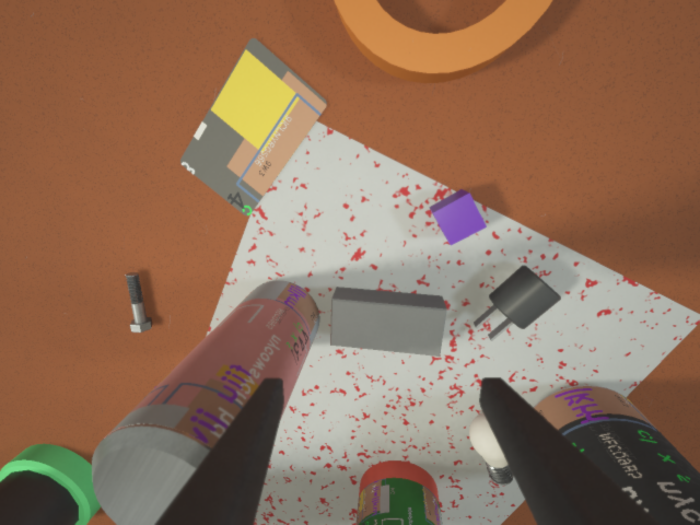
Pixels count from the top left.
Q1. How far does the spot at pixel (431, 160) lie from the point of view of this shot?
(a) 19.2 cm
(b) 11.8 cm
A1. a

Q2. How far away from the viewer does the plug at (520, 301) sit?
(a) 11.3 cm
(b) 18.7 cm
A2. b

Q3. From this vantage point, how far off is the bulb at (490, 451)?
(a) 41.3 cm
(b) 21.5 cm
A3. b

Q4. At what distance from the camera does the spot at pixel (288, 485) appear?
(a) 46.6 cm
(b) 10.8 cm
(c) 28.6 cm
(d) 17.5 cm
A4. c

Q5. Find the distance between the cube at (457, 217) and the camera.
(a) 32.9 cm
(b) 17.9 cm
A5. b

